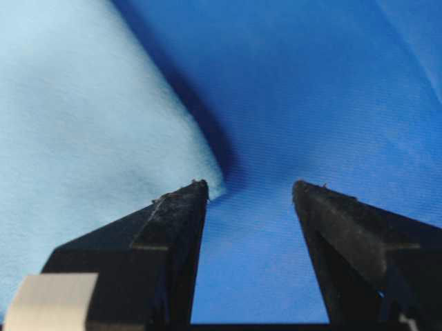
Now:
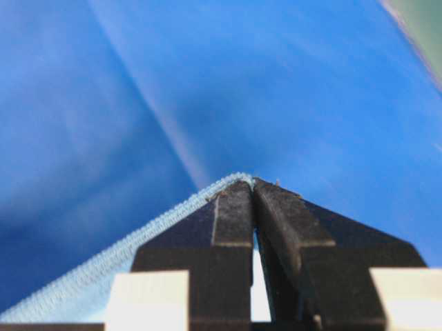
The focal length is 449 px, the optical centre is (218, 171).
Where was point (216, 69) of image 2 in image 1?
out of view
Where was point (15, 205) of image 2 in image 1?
out of view
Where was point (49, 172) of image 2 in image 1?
out of view
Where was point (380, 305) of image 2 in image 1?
on the gripper
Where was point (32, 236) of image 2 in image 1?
out of view
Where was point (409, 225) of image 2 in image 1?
out of view
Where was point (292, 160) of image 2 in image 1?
out of view
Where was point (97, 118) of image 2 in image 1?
out of view
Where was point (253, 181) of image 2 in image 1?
on the gripper
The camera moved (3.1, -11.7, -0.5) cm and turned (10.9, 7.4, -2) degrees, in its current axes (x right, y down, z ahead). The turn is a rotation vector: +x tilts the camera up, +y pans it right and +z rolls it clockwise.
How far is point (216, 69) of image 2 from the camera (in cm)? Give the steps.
Same point in image 1: out of view, so can't triangulate
Depth by eye ≈ 26.5 cm
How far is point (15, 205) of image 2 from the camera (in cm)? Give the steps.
Same point in image 1: out of view, so can't triangulate
Depth by eye ≈ 23.8 cm
